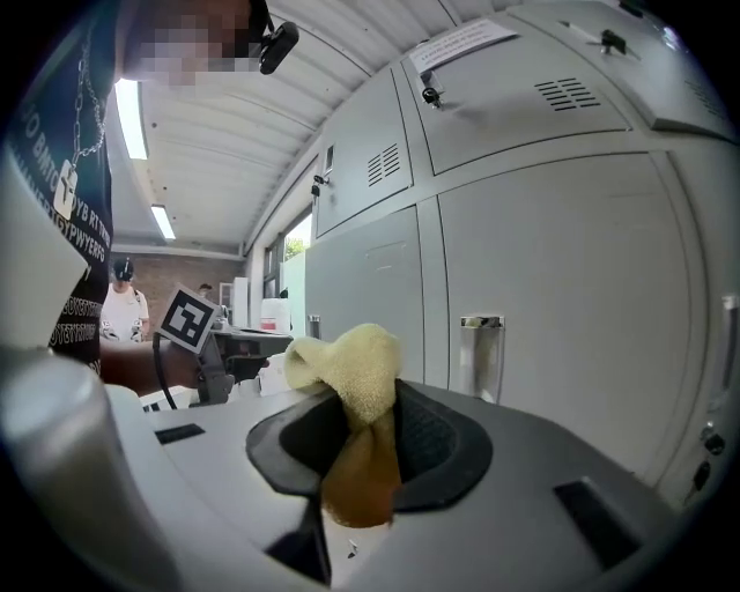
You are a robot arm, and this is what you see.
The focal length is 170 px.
In the real scene, the spot at [454, 401] and the spot at [276, 309] are separated by 167.2 cm, point to point.
Comparing the spot at [371, 264] with the spot at [276, 309], the object at greater depth is the spot at [276, 309].
The depth of the spot at [416, 176] is 21.3 cm.
The distance between the lens and the spot at [264, 212] is 235.4 cm.
